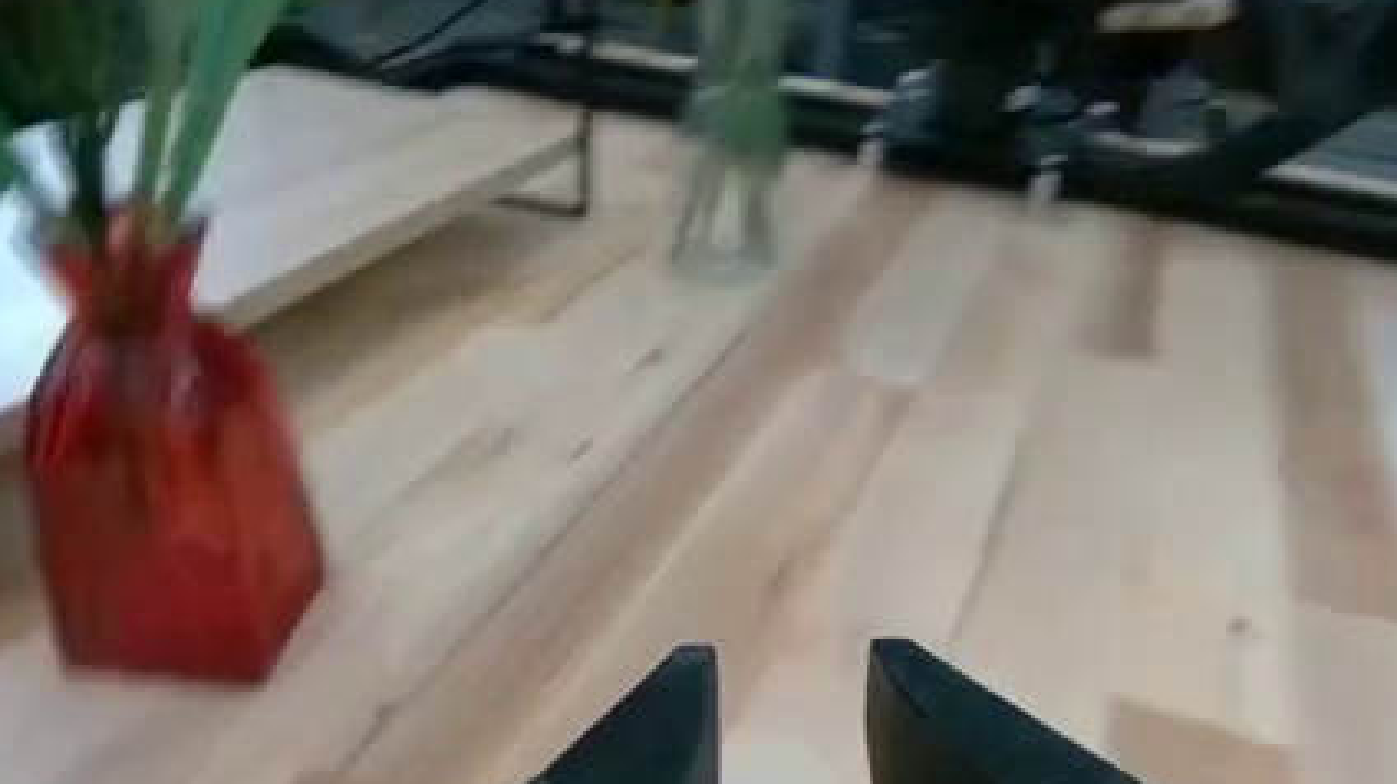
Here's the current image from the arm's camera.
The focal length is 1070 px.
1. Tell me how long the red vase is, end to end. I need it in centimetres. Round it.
10cm
